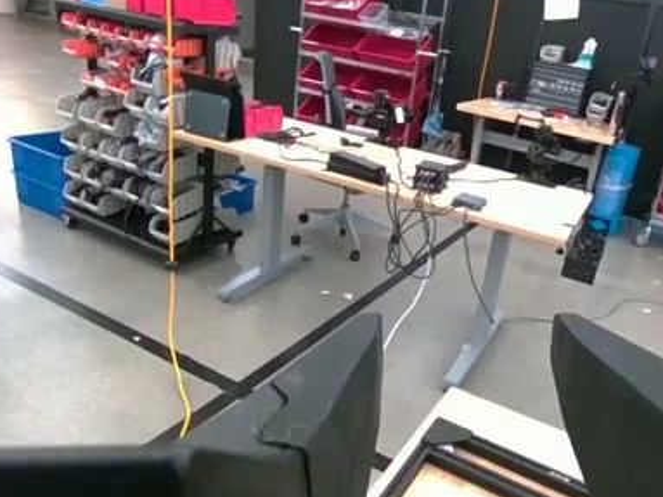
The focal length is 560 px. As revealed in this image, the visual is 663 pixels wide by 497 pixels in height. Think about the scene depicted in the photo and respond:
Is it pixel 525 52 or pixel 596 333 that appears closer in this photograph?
pixel 596 333

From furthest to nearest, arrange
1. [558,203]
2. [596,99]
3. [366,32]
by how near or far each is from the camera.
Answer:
[366,32] > [596,99] > [558,203]

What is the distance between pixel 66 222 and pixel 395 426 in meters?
2.37

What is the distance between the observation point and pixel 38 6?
7189mm

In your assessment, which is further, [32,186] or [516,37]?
[516,37]

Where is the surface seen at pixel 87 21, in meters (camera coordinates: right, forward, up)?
(-1.200, 3.000, 1.136)

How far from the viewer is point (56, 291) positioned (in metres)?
2.79

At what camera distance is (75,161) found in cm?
326.4

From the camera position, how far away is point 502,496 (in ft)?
2.42

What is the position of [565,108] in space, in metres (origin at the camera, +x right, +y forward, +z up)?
(1.944, 4.416, 1.172)

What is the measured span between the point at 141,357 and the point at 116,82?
1426 millimetres

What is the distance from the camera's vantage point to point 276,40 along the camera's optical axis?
541.7 cm

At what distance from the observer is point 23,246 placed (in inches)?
124.59

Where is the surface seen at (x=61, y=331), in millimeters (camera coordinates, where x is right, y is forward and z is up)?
(-1097, 2508, -343)

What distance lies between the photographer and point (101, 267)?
3.04 m

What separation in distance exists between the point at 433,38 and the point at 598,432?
518.4 cm

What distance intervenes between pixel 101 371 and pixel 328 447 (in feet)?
7.97

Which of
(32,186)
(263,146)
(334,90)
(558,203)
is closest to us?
(558,203)

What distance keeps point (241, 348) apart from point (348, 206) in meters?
1.54

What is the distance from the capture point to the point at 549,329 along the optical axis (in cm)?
278.3

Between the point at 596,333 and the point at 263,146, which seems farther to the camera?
the point at 263,146

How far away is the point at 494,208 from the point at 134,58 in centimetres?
192.6

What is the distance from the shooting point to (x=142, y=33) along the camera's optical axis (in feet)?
9.13
